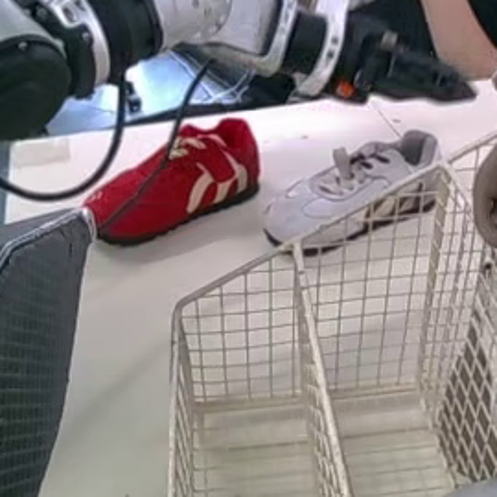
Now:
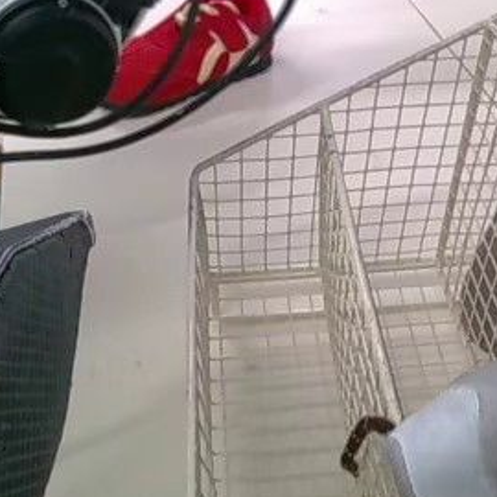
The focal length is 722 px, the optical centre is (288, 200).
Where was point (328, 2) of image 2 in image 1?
[312, 128]
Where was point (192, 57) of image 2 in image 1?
[181, 189]
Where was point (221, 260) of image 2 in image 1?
[206, 390]
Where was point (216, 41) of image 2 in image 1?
[204, 172]
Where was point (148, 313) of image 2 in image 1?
[134, 445]
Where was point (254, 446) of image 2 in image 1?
out of view
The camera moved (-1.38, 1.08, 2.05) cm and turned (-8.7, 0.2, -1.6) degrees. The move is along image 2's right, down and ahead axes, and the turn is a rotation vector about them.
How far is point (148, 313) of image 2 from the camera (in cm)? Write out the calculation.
Same point in image 1: (134, 445)
Lens distortion: small
Corrected for the turn = (134, 445) rotated by (8.7, -0.2, 1.6) degrees = (132, 324)
Shift in x = 132 - 148 = -16 px
Pixels from centre = 132 - 288 = -156 px
Depth = (focal length * move right - pixels from centre * move ahead) / shift = (722 * (-1.38) - (-156) * 2.05) / (-16) = (-996.36 - (-319.8)) / (-16) = -676.56 / (-16) = 42.3 cm
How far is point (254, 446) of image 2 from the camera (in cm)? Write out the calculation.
Same point in image 1: out of view, so can't triangulate
Estimated depth ≈ 36.4 cm
